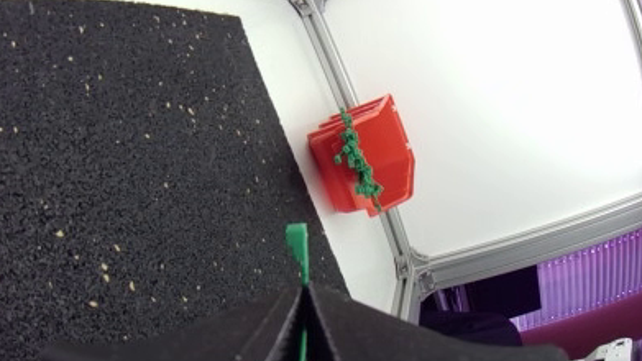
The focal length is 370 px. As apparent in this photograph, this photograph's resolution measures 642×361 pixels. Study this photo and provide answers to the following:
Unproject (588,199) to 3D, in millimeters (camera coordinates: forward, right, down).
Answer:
(736, 652, 39)

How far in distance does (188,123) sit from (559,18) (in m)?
0.782

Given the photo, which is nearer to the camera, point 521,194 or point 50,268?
point 50,268

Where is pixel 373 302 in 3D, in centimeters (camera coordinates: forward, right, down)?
(64.5, 9.7, 22.1)

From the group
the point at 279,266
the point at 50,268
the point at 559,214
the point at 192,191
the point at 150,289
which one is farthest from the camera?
the point at 559,214

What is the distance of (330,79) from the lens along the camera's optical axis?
0.792 m

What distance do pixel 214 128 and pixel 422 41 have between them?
0.576m

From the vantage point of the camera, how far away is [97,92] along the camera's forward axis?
0.216 metres

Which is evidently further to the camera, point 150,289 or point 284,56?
point 284,56

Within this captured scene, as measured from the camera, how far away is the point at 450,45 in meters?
0.731

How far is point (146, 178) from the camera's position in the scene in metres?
0.242

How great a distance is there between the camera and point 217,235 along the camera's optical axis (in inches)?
11.67

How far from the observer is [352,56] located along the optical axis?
799 mm

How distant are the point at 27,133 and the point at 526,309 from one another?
227.4cm

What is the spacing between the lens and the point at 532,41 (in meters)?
0.675

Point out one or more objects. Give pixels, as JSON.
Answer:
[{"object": "cable tie", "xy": [296, 248]}]

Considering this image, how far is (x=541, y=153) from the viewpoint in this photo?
743mm

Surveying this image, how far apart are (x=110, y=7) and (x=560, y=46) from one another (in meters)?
0.824
